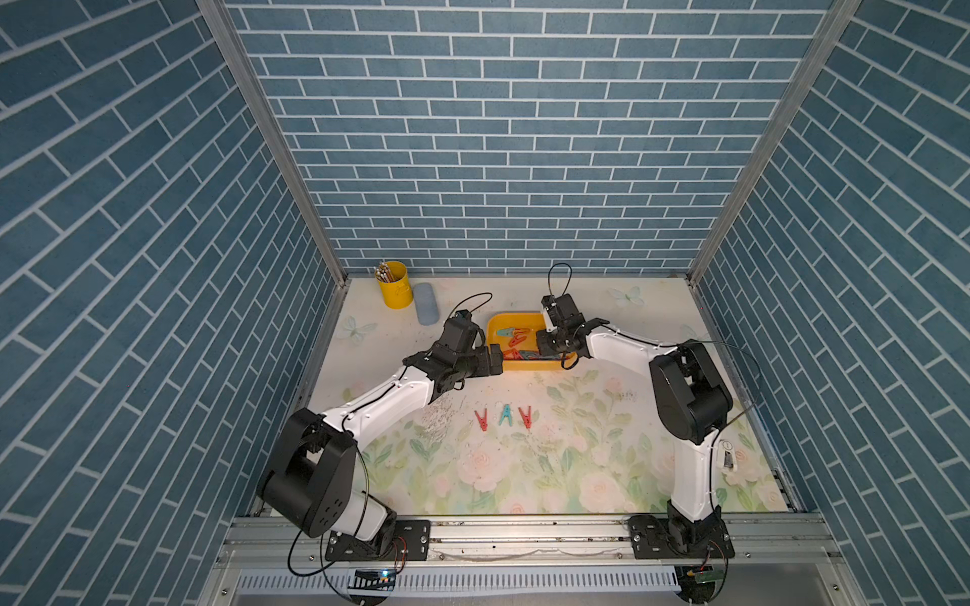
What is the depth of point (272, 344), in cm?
90.7
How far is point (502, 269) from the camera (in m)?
1.26
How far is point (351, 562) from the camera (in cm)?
72.5
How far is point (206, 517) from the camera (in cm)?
70.5
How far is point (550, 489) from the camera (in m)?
0.82
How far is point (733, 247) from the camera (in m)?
1.08
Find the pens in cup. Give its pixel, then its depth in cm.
(382, 272), 100.0 cm
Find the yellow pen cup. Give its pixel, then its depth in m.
(397, 293), 1.077 m
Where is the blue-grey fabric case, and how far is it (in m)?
(426, 306), 1.120 m
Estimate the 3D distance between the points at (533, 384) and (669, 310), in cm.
51.1
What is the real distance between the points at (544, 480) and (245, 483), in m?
0.66
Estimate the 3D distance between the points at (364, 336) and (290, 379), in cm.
21.3
